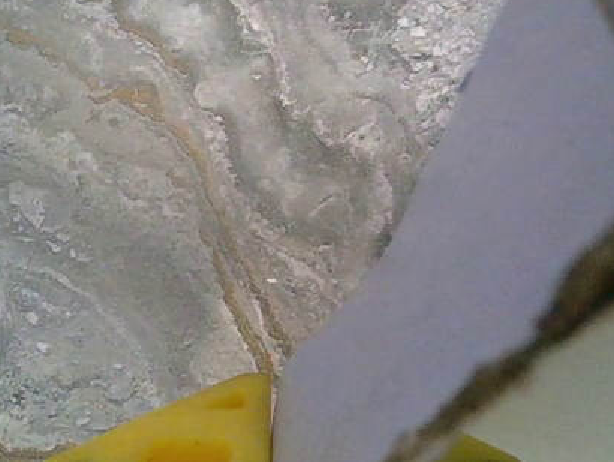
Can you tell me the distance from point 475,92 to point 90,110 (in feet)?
0.27

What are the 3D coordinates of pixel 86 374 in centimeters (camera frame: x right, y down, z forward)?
(-5.0, 3.2, 13.2)

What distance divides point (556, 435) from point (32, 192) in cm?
13.2

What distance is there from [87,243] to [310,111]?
2.25 inches

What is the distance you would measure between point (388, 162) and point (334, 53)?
26 mm

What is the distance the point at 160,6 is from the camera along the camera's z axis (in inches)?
4.79

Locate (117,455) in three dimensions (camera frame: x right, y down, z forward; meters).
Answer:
(-0.021, 0.025, 0.066)

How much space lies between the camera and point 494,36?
0.409 ft

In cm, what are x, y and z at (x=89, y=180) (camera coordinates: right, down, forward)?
(-4.8, -1.1, 12.6)

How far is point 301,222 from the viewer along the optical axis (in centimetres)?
12.9

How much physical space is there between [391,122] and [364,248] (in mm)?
28

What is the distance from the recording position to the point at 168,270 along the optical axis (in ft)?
0.42

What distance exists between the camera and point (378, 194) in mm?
129

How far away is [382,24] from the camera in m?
0.12

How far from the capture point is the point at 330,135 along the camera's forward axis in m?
0.13

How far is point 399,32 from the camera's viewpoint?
12.4cm

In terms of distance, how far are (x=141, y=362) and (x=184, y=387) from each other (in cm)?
1.1

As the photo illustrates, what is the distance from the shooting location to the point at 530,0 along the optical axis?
0.12 metres
